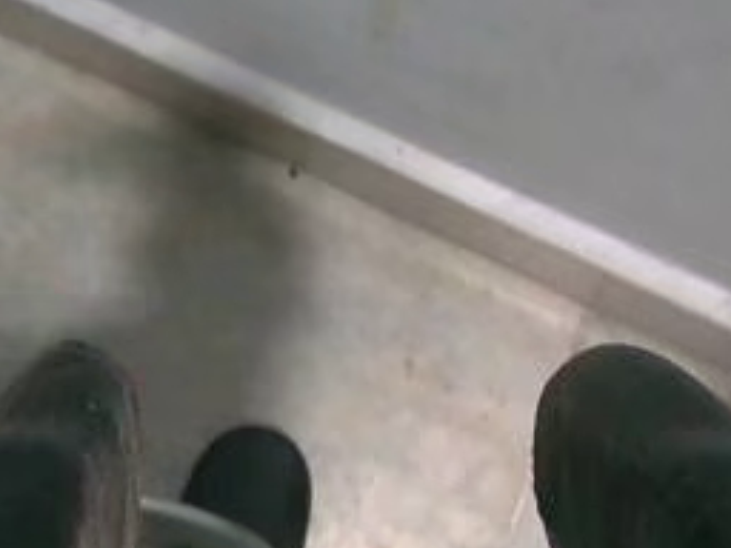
Estimate how far from the lens the skirting board near (184, 58) is. Answer: The camera sees the skirting board near (184, 58) at a depth of 53.9 centimetres.
What's the range from the camera to pixel (326, 283)? Answer: Seen from the camera, pixel (326, 283) lies at a depth of 61.8 centimetres.
is pixel (655, 412) closer than 4 centimetres to the camera
Write 1 for yes and 0 for no. Answer: 0
How far is pixel (155, 363) from me, looking through this camera? Answer: Measured from the camera, pixel (155, 363) is 63.0 centimetres away.
